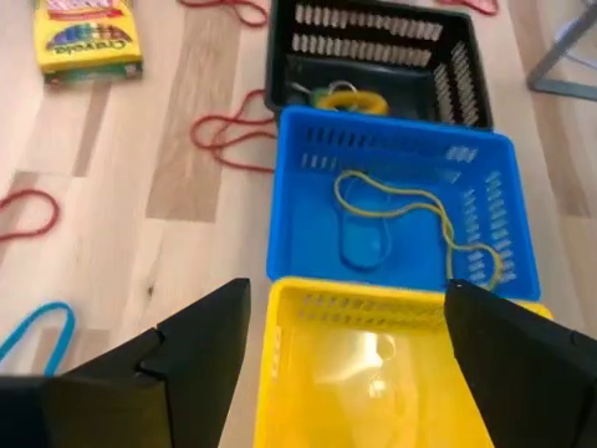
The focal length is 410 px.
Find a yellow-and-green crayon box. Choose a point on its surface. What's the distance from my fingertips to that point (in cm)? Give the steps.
Where the fingertips would meet: pixel (349, 294), depth ~ 10.9 cm
Yellow-and-green crayon box: pixel (87, 41), depth ~ 30.3 cm
Ahead = object depth - fingertip depth = 30.3 - 10.9 = 19.4 cm
Right of the fingertips ~ -17.9 cm
Down from the fingertips ~ -15.8 cm
Distance = sqrt(ahead**2 + right**2 + down**2) = sqrt(19.4**2 + (-17.9)**2 + (-15.8)**2) = 30.8 cm
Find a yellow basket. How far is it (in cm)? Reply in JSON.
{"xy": [363, 386], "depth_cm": 24.3}
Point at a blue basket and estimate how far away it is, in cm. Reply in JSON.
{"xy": [330, 244], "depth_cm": 27.7}
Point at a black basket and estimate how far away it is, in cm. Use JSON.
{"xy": [399, 49], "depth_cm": 33.2}
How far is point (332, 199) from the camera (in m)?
0.291
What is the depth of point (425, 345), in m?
0.257
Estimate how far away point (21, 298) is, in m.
0.237
